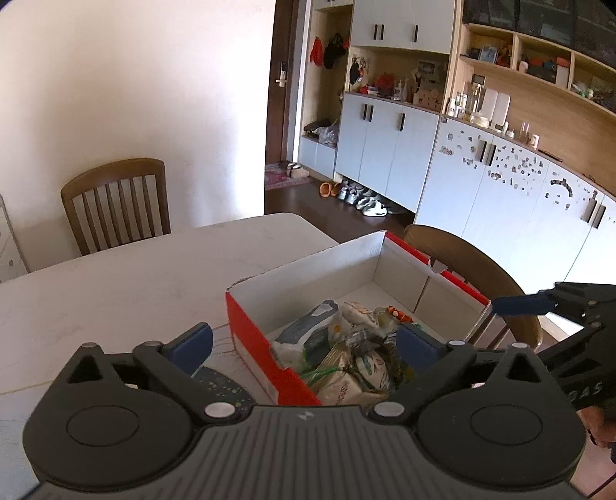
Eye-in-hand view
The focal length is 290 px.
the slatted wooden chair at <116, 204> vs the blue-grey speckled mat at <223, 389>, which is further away slatted wooden chair
